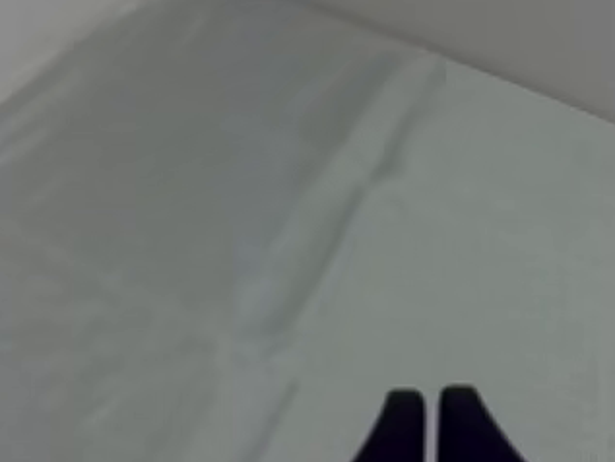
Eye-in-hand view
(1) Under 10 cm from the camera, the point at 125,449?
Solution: Nope
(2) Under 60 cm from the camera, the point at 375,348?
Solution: Yep
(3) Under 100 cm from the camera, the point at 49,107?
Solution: Yep
